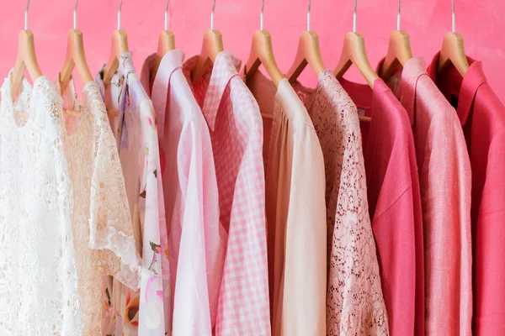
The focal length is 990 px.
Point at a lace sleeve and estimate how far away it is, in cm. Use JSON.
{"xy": [109, 196], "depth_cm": 184.2}
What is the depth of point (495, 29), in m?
2.74
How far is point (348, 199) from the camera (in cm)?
187.0
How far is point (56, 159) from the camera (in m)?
1.80
